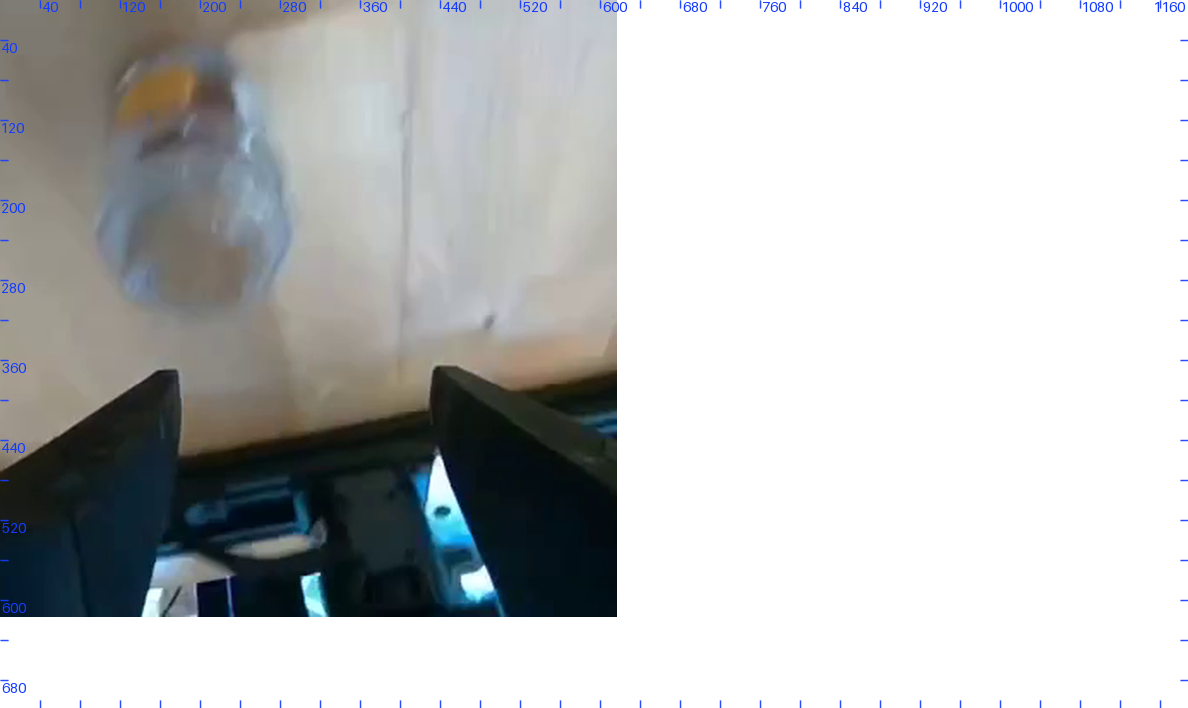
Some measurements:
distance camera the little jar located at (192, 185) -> 113 mm
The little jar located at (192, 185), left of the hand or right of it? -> Left
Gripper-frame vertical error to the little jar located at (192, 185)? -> 39 mm up
